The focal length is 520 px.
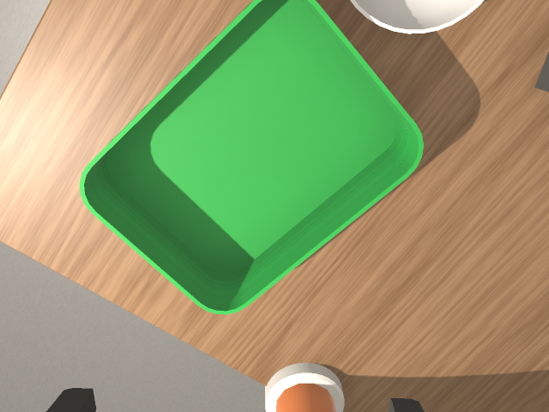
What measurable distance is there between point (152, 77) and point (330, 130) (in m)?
0.168

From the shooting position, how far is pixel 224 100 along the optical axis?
47.1 cm

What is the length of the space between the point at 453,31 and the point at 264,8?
0.167 meters

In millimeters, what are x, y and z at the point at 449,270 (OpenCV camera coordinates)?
(184, 68, 549)

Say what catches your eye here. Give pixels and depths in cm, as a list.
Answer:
- bin (253, 156): 49.2 cm

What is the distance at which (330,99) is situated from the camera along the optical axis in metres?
0.474

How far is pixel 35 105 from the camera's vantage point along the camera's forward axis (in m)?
0.470

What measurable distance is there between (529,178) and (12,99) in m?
0.493

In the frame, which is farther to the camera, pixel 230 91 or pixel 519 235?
pixel 519 235

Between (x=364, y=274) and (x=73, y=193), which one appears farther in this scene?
(x=364, y=274)

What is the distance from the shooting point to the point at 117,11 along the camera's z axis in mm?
443

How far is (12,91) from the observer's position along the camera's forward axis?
1.526ft

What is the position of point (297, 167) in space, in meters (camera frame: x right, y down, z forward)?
(0.022, -0.036, 0.497)

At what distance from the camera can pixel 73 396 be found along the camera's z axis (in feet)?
0.445

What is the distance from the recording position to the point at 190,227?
517mm

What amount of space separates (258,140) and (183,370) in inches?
52.02

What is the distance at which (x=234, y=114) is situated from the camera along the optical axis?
1.562 ft

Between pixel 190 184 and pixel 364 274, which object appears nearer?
pixel 190 184
